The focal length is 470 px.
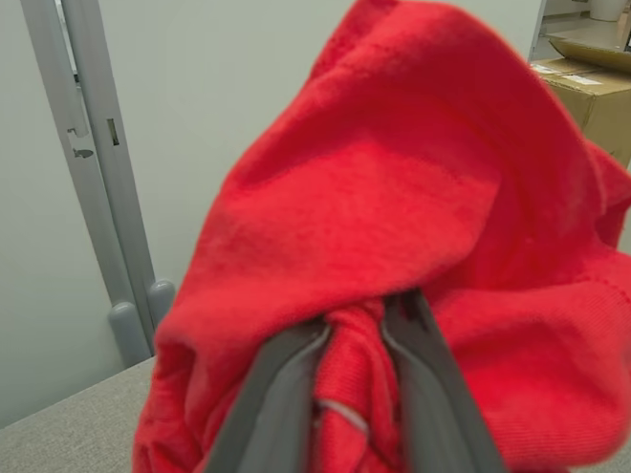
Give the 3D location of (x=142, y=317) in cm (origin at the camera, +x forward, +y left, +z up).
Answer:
(65.4, 23.8, -11.2)

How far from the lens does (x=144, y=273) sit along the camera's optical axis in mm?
629

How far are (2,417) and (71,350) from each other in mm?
115

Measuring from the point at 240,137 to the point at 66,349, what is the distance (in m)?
0.358

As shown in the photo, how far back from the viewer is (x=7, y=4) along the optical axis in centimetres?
42.9

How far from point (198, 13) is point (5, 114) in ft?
0.739

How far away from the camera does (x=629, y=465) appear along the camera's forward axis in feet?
1.007

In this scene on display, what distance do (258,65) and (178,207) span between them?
8.32 inches

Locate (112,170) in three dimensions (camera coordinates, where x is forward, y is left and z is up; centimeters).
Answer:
(55.0, 23.5, 7.7)

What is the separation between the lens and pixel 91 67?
49.6 cm

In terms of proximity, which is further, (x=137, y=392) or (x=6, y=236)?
(x=6, y=236)

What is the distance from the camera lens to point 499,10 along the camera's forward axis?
78.7 centimetres

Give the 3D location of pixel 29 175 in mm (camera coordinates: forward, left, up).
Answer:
(503, 303, 65)

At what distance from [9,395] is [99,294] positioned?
0.547 feet

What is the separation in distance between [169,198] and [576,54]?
1.085 meters

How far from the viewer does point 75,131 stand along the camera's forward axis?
51.3 cm

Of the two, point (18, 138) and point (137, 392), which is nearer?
point (137, 392)

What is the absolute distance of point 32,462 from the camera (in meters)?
0.313

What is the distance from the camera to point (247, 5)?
55.0 cm

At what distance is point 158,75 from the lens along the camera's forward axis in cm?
53.4
